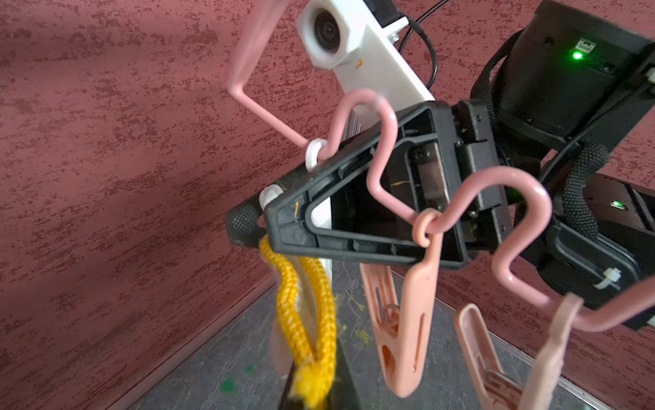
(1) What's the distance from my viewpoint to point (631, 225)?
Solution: It's 0.155 m away.
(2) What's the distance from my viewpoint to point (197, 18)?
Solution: It's 0.304 m away.
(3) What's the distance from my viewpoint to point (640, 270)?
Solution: It's 0.155 m away.
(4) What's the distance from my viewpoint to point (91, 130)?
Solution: It's 0.270 m away.
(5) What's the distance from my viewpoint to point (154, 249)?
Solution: It's 0.388 m away.
